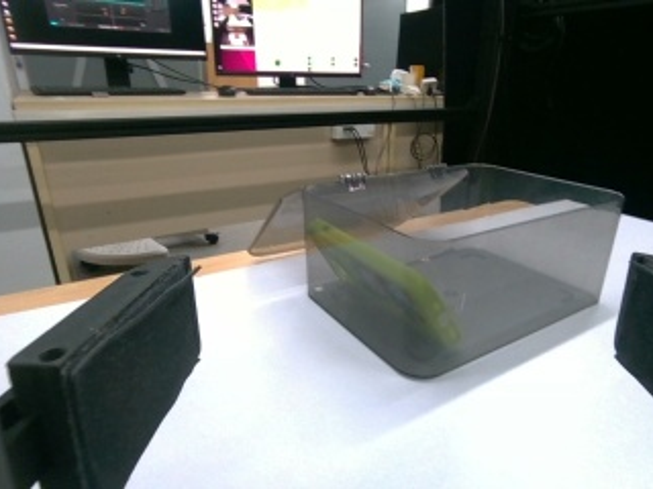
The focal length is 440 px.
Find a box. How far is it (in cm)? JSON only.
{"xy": [525, 253], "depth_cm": 30.2}
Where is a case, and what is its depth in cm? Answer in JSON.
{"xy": [384, 278], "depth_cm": 28.6}
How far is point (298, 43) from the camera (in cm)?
177.0
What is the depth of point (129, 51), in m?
1.527
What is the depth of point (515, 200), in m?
0.457
